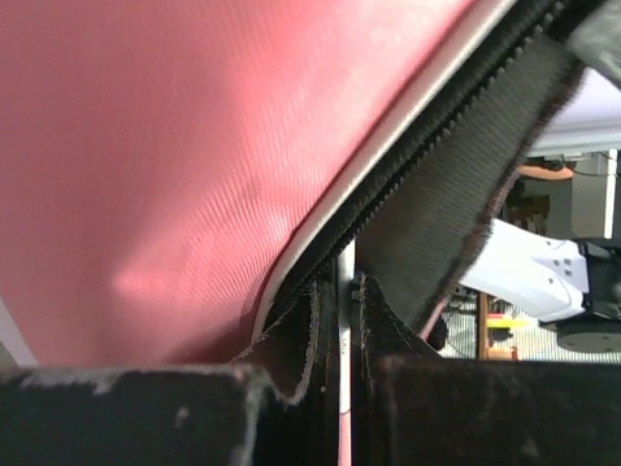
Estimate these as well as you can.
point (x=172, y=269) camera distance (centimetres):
13.5
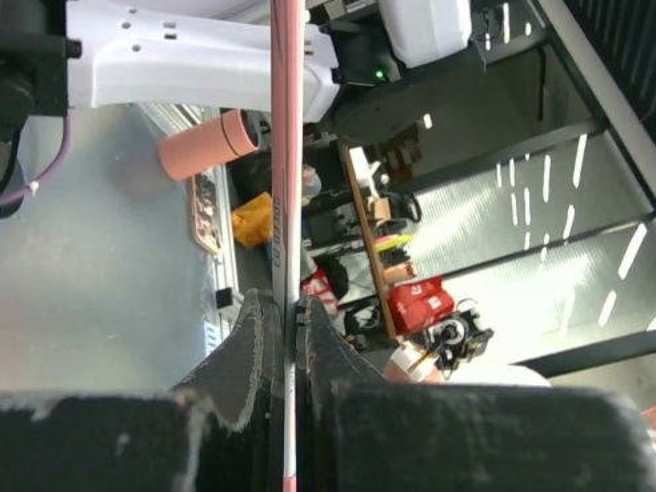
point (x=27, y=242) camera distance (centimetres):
44.6
